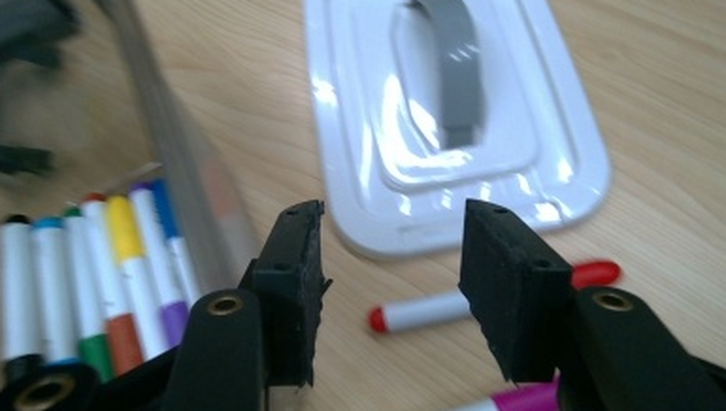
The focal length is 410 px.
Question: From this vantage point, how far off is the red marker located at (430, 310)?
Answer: I'd say 222 millimetres.

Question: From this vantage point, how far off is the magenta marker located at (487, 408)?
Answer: I'd say 205 millimetres.

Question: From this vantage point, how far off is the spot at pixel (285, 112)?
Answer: I'd say 290 millimetres.

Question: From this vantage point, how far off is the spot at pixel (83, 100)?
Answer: I'd say 320 millimetres.

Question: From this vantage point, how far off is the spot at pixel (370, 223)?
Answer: I'd say 244 millimetres.

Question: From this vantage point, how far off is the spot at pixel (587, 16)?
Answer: I'd say 288 millimetres.

